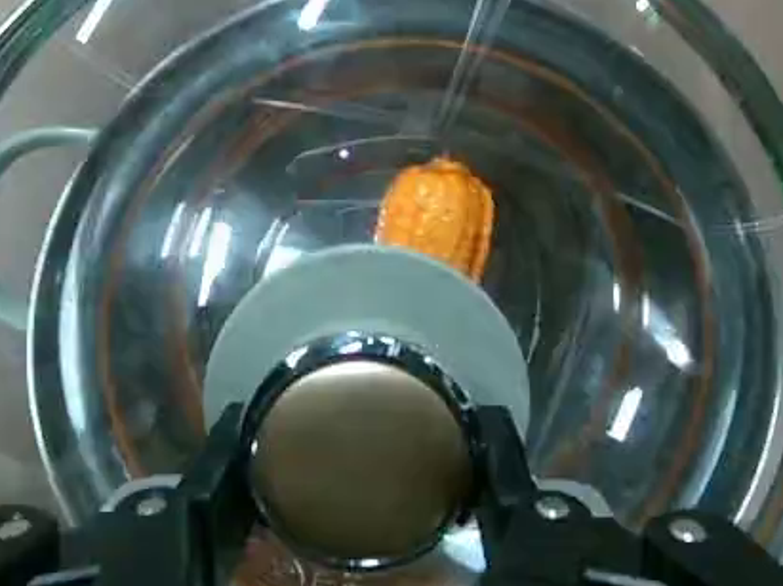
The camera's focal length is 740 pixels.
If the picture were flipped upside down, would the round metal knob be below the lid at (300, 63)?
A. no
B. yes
A.

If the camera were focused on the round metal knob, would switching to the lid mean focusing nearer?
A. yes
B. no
B.

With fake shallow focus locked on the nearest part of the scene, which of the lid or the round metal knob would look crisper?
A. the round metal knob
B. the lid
A.

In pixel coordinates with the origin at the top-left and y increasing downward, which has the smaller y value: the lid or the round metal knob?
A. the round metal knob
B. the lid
B.

